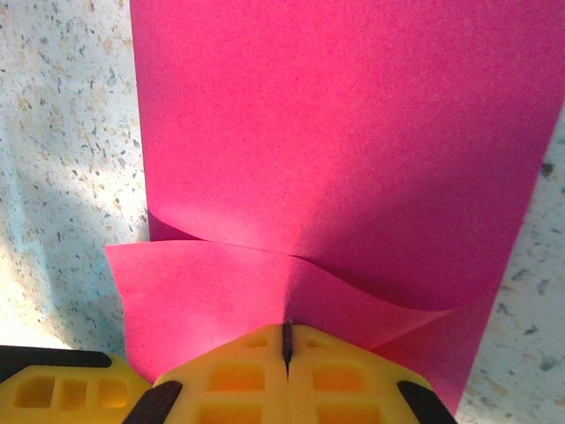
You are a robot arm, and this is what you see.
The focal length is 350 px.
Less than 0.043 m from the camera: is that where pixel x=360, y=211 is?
no
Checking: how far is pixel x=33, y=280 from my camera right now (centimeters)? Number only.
16.7
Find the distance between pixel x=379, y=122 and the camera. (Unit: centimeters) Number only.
6.8
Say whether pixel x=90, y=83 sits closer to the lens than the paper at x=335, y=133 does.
no
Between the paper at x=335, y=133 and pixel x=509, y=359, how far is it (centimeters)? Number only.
5.8
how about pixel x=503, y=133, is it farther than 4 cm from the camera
yes
